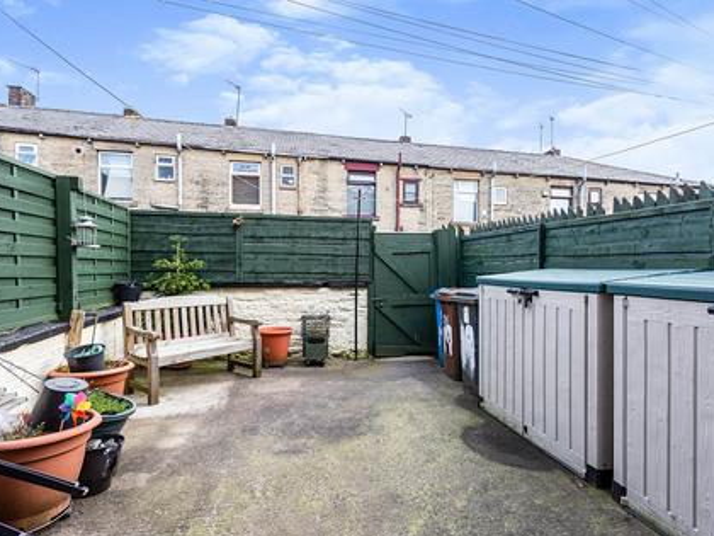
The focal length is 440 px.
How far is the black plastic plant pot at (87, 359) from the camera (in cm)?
376.2
